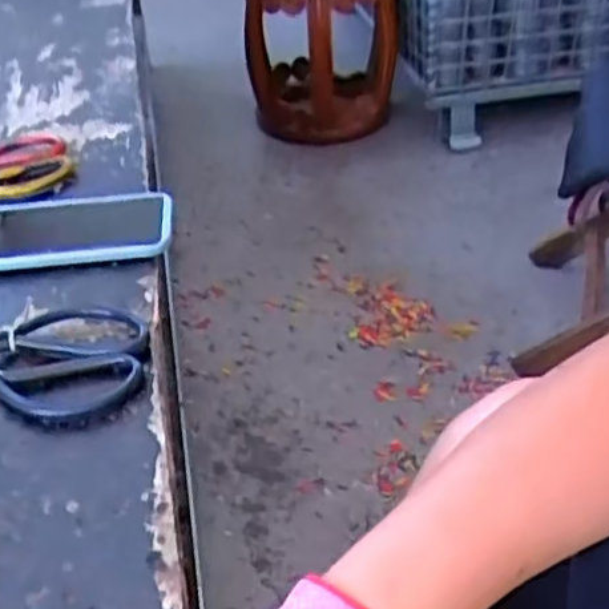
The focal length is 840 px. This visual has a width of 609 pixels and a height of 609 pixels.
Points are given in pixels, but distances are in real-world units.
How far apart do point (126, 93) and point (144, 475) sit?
19.85 inches

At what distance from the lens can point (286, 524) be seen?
3.536 feet

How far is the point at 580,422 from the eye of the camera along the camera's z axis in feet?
1.163

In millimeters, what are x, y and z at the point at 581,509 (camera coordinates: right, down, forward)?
(117, 87, 359)

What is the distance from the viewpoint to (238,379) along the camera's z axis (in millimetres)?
1294

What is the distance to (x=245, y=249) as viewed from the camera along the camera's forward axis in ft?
5.102

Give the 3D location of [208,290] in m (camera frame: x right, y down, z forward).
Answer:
(-0.169, -0.024, 1.468)

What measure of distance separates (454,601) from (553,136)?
150.9 cm

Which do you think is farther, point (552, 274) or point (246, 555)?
point (552, 274)

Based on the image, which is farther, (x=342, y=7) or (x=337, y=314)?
(x=342, y=7)

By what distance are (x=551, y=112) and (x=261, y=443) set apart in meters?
0.990

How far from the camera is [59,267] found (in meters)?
0.607

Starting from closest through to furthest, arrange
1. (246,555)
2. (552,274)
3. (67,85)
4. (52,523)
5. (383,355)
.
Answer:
(52,523), (67,85), (246,555), (383,355), (552,274)

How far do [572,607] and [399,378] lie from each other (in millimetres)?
841

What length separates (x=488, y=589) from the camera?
34.3 cm

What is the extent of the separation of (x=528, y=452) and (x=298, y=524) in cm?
76.1

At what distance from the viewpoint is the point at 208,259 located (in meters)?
1.511

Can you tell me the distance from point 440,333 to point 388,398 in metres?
0.170

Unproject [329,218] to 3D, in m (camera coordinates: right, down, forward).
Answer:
(0.046, -0.162, 1.599)

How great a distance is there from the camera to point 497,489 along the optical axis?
0.350 metres

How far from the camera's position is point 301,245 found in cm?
152.6

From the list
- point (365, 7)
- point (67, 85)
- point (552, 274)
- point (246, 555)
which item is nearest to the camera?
point (67, 85)

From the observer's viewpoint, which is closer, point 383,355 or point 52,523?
point 52,523
